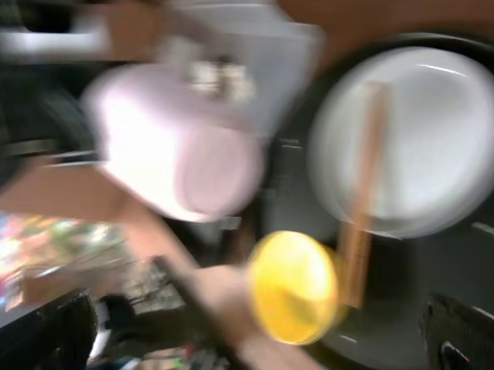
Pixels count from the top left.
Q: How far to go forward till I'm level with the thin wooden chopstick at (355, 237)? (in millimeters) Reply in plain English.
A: In the pointing direction, the distance still to close between the jaws and the thin wooden chopstick at (355, 237) is 213 mm.
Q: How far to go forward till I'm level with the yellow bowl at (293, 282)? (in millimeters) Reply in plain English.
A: In the pointing direction, the distance still to close between the jaws and the yellow bowl at (293, 282) is 260 mm.
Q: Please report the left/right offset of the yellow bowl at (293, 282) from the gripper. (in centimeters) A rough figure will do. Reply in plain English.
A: The lateral move that lines the hand up with the yellow bowl at (293, 282) is 5 cm to the right.
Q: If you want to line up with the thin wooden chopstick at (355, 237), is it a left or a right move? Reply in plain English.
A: In the photo, the thin wooden chopstick at (355, 237) is found to the right of the gripper.
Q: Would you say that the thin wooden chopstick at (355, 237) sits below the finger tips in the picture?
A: No.
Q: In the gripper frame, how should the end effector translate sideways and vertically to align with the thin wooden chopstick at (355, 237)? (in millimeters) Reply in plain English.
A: The sideways and vertical offset from the gripper's axis to the thin wooden chopstick at (355, 237) is 102 mm to the right and 118 mm down.
